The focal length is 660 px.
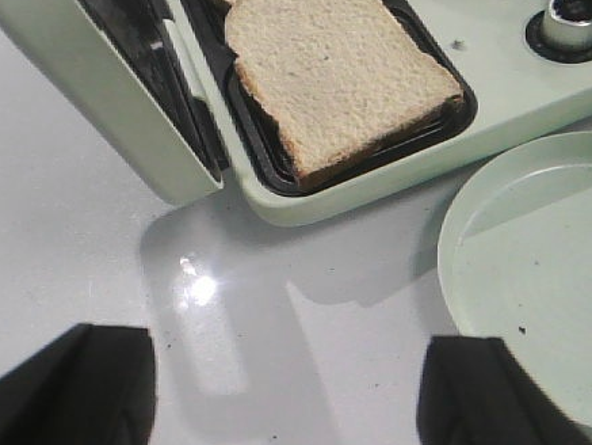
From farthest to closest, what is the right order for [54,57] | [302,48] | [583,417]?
[302,48] → [583,417] → [54,57]

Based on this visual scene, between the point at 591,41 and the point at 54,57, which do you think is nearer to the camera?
the point at 54,57

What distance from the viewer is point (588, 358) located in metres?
0.355

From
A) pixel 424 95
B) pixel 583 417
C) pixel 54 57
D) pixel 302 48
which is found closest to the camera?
pixel 54 57

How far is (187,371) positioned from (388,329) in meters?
0.120

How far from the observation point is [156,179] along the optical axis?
312mm

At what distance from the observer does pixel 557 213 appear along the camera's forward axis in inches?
15.88

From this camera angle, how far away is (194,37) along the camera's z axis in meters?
0.450

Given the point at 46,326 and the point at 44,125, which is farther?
the point at 44,125

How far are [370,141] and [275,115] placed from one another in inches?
2.21

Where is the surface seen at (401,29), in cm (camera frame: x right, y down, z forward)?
(6.3, -11.5, 39.9)

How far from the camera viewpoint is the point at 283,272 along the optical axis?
0.416 m

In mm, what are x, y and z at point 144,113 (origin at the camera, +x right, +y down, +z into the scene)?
(-63, -45, 276)

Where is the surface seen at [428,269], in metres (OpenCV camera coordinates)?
(0.080, 0.028, 0.402)

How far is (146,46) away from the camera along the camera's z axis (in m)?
0.360

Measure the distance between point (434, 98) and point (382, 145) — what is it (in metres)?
0.039

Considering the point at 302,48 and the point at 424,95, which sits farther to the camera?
the point at 302,48

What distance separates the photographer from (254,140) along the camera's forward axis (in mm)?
402

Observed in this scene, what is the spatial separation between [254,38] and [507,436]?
0.350 metres

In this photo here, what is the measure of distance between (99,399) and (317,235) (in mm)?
335

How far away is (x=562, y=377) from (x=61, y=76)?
28.5 centimetres

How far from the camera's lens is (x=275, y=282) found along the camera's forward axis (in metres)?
0.413

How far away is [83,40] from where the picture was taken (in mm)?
241
